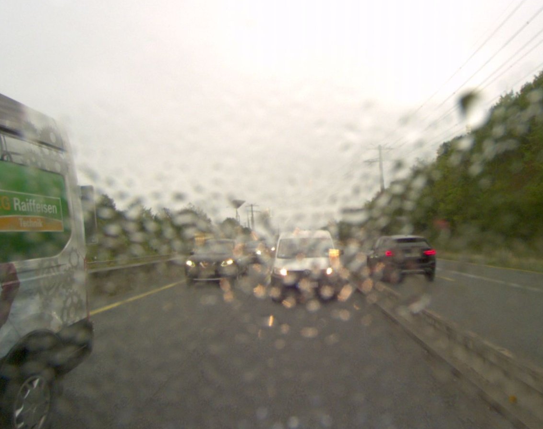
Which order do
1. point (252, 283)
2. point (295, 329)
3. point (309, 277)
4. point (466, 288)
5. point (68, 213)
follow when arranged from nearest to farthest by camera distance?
point (68, 213)
point (295, 329)
point (309, 277)
point (466, 288)
point (252, 283)

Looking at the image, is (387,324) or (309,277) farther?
(309,277)

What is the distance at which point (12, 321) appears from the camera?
318cm

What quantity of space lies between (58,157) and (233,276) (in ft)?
36.5

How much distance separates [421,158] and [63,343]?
245 feet

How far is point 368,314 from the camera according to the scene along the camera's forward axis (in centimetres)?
930

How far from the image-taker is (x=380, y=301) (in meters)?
9.26

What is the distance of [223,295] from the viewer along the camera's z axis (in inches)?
533

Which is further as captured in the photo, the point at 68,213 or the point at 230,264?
the point at 230,264

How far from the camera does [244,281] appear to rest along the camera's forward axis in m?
17.8

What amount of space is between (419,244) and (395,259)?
107 centimetres

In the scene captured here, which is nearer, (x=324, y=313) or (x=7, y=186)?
(x=7, y=186)

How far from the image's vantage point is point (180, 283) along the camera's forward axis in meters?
18.0

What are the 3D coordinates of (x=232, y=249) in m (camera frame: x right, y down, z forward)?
(-1.46, 1.42, 17.07)

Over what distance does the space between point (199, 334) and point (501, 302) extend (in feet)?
23.8

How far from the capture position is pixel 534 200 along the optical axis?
2133cm

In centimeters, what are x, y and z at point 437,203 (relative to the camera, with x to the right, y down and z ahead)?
(1742, -100, 4469)

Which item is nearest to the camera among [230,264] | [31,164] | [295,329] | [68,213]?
[31,164]

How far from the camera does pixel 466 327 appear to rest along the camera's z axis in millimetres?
7552

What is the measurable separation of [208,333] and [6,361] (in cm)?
506

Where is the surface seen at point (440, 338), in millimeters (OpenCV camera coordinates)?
(2013, 1469, 4962)

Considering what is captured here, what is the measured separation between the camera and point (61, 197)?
4.02 m

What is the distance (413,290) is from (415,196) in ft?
128
